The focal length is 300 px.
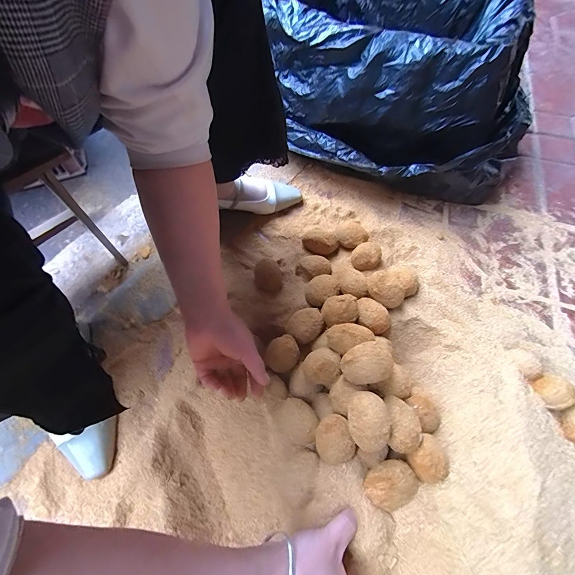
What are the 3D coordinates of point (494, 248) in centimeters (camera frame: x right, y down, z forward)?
(42.2, -7.9, 61.2)

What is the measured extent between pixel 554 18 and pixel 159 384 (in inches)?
69.45

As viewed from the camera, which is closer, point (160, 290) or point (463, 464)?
point (463, 464)

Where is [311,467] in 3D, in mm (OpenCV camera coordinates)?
(28, 216, 359)

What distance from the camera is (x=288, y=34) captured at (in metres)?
0.541

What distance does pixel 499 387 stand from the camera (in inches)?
16.72

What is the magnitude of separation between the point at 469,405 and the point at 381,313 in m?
0.170

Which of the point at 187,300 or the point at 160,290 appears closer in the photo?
the point at 187,300

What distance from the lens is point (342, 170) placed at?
2.353 ft

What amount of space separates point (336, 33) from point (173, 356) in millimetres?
628

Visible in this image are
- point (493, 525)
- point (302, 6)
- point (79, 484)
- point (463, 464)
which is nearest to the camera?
point (493, 525)

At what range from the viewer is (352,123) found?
59.1cm

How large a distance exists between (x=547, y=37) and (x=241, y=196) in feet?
4.299

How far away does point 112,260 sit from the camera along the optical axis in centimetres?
71.3

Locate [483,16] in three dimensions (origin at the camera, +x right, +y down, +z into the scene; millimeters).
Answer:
(410, -569, 628)

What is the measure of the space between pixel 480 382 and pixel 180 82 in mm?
509

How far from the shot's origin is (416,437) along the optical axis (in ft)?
1.175

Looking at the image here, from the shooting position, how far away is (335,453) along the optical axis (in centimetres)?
35.3

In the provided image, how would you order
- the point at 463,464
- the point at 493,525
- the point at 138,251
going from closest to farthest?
the point at 493,525 → the point at 463,464 → the point at 138,251

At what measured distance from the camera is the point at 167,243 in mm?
342

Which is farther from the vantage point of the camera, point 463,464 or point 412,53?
point 412,53

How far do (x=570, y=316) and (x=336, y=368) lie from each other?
0.476m

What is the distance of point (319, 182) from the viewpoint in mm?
700
